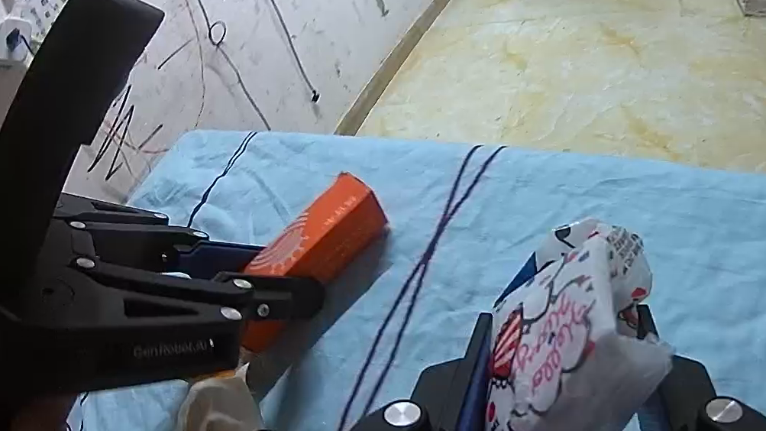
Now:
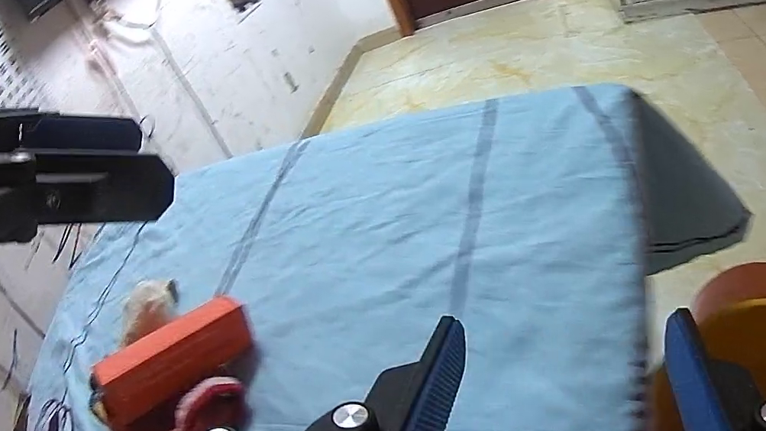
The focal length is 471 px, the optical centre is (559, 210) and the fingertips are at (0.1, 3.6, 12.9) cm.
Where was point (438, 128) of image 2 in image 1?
[748, 216]
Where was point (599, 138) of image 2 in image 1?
out of view
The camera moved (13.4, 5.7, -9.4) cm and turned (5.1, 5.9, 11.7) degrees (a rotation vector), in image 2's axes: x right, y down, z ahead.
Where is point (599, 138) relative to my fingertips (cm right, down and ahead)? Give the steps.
In image 1: out of view, so can't triangulate
Estimated depth ≈ 24.1 cm
Right of the camera = (x - centre x) · depth / focal length = (599 - 559) · 24.1 / 471 = 2.0 cm
Down from the camera = (y - centre y) · depth / focal length = (138 - 210) · 24.1 / 471 = -3.7 cm
Offset = (right, down, depth) - fingertips = (2.0, -3.7, 24.1) - (0.1, 3.6, 12.9) = (1.9, -7.3, 11.2) cm
If I closed now, would that point be between the fingertips? no
